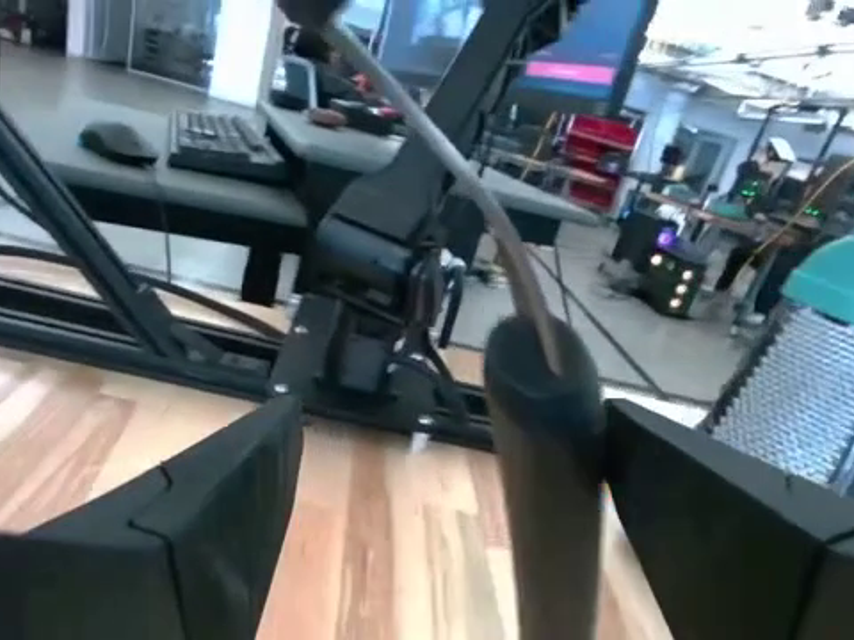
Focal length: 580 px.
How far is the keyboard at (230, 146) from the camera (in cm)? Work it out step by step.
Actual size: about 14.6 cm
Endpoints: (170, 139), (276, 152)
Size in pixels = sqrt((276 - 170)^2 + (152 - 139)^2) = 107 px
Distance = focal length * actual size / size in pixels = 580 * 14.6 / 107 = 79.1 cm
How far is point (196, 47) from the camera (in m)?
4.517
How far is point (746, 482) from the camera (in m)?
0.069
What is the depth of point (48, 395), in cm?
37.5
